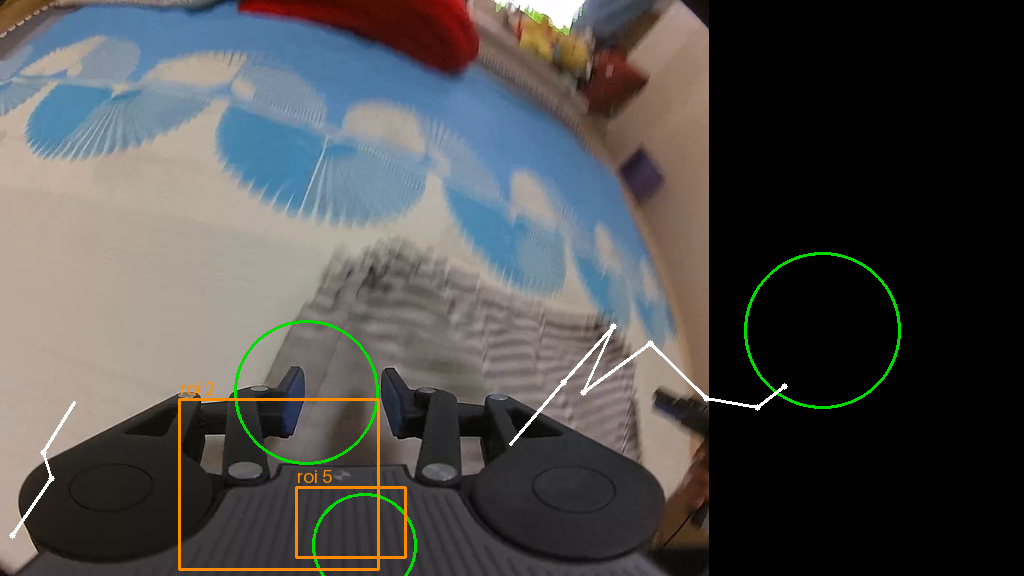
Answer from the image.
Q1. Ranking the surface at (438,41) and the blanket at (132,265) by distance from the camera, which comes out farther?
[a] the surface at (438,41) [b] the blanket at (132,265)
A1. a

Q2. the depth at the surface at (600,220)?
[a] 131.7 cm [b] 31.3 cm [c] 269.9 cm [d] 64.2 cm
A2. d

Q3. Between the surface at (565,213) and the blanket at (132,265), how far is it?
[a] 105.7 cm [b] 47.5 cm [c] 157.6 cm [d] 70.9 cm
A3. d

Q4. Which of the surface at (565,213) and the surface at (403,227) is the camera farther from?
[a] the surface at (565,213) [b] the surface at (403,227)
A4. a

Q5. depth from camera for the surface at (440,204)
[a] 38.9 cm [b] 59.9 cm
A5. a

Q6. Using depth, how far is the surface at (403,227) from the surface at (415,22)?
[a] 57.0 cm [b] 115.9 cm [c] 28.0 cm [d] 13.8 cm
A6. a

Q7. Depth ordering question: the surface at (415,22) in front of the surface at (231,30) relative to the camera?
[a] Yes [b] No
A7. b

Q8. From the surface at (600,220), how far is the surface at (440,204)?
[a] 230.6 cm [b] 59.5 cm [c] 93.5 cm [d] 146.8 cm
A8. b

